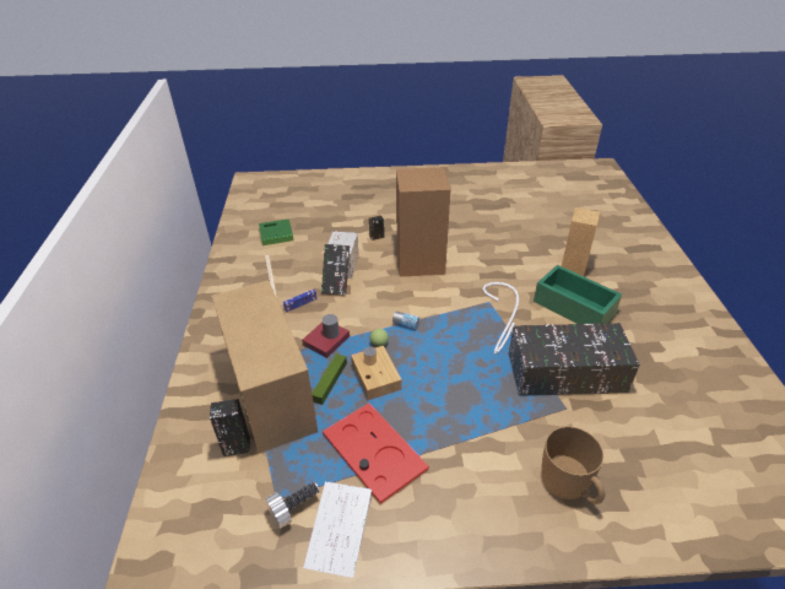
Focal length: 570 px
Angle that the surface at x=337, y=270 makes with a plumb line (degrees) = 39
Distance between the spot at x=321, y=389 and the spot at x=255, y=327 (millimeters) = 170
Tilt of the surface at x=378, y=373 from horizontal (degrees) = 0
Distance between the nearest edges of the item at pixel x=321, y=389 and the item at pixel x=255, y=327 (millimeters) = 10
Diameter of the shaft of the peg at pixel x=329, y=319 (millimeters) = 31
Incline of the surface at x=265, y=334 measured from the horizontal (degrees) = 0
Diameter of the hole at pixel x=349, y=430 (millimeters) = 26
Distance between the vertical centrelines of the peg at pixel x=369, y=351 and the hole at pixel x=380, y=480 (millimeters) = 233
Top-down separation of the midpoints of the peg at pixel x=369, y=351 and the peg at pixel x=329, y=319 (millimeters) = 116
